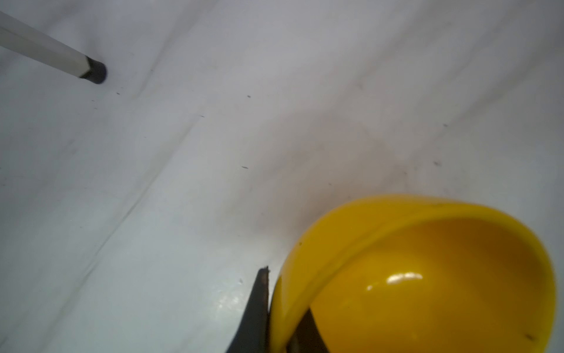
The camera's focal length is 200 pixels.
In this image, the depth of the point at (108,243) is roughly 15.8 centimeters.
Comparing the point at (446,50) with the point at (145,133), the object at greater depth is the point at (145,133).
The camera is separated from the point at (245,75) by 13.8 centimeters.
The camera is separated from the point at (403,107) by 12.4 centimeters.
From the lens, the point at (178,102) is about 14.6 centimeters away.
